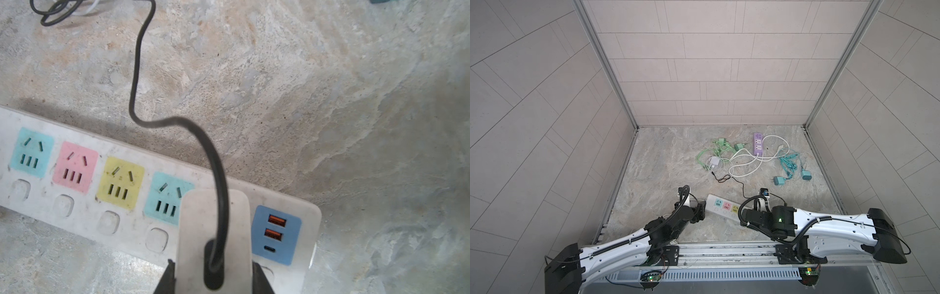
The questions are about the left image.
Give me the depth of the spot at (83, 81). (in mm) 195 millimetres.
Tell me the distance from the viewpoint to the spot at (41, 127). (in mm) 158 millimetres.
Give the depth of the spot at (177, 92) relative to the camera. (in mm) 194 millimetres.
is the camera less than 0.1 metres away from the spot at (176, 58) No.
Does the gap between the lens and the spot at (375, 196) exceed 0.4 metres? No.
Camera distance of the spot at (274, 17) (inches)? 8.0 inches.
